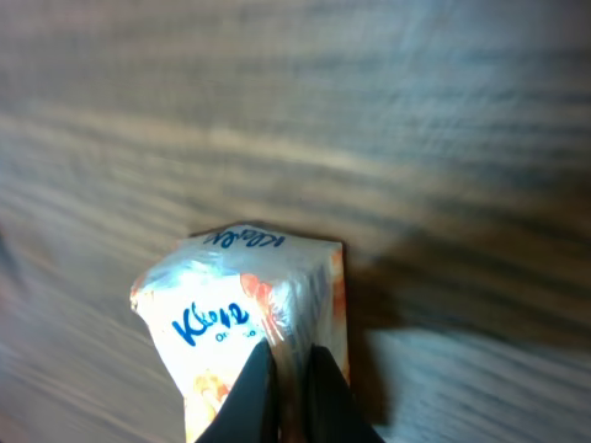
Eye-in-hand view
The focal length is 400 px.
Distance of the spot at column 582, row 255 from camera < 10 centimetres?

Yes

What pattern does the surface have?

It has streaky, wood-like grain in brown and grey.

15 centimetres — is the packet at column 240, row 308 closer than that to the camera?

Yes

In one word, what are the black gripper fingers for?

Grasping

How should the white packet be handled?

Grip gently, avoid crushing it.

